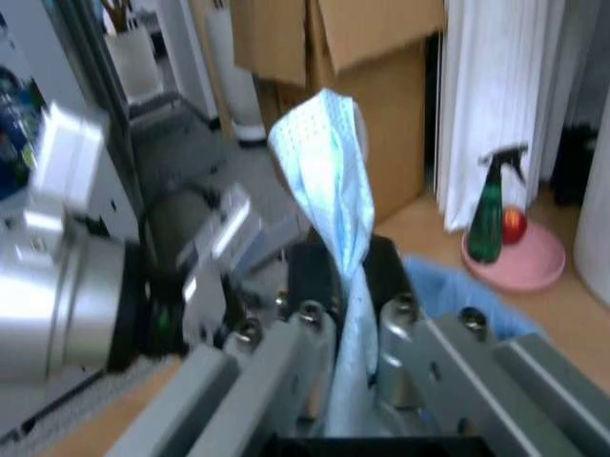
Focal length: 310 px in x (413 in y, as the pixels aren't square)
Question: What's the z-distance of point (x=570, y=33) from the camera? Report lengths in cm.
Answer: Around 69.9 centimeters

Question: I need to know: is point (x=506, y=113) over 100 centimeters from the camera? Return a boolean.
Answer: False

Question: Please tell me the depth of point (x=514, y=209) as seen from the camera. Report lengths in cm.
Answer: Around 75.0 centimeters

